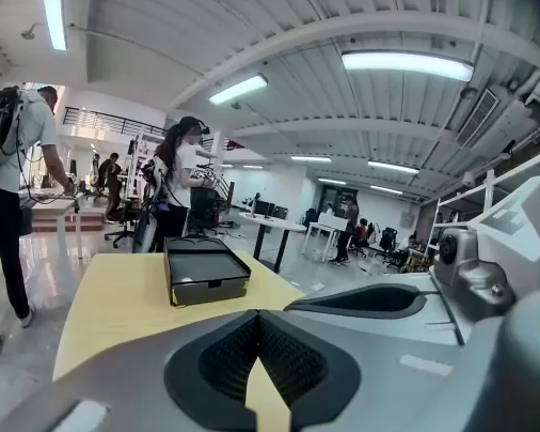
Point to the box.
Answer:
[202, 272]

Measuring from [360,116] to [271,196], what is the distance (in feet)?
57.405

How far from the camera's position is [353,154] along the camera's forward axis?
871.33 inches

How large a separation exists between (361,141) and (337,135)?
316.4 centimetres

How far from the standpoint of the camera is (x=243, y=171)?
2854.4 centimetres

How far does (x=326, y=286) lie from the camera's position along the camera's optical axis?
13.021 meters

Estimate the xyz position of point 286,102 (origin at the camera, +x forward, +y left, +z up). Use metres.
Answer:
(14.677, -1.757, 11.412)

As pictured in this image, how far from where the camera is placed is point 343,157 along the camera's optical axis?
922.10 inches

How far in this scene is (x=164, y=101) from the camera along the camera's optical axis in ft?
48.012

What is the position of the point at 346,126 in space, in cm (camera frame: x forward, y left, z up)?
(1528.0, -795.1, 938.7)

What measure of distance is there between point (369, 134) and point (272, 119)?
11296mm

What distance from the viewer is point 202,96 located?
14.316m

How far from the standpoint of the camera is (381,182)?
27.154 metres

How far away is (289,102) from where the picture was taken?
47.770 feet
